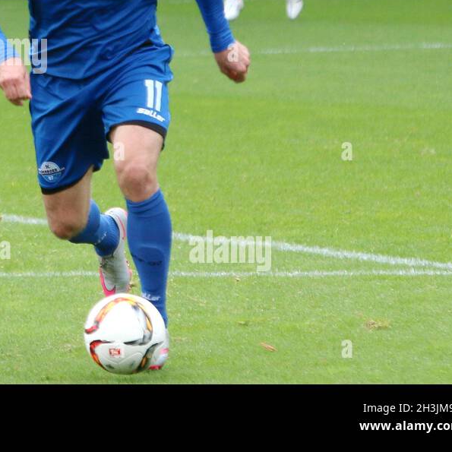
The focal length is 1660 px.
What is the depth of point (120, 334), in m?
5.40
